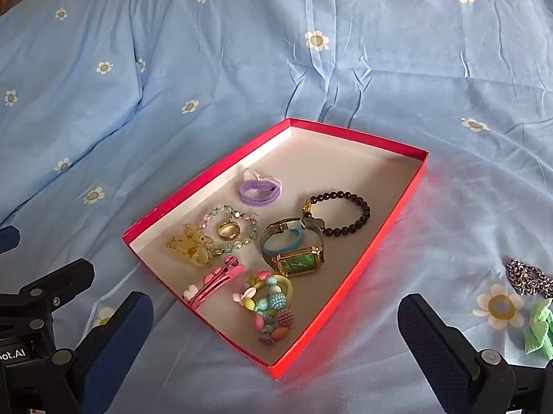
(1) Toward the watch in the image: is the red box near (316, 159) moved up or down?
Solution: Down.
(2) Does the watch measure wider than 2.9 cm? True or false?
Solution: True.
(3) To be at the red box near (316, 159), must the watch go farther from the camera or closer to it?
Solution: Farther.
